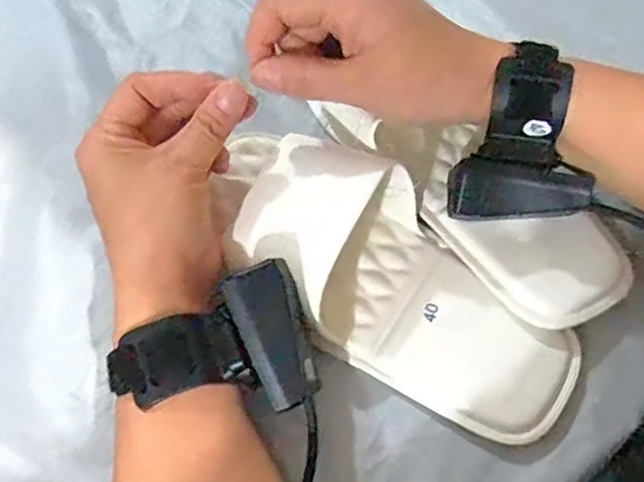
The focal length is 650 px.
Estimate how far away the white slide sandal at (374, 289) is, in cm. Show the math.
Endpoints: (230, 138), (549, 430)
Physical span ~ 23.1 cm
Apparent span = sqrt((549 - 230)**2 + (430 - 138)**2) = 432 px
Distance from the camera = focal length * physical span / apparent span = 650 * 23.1 / 432 = 34.8 cm
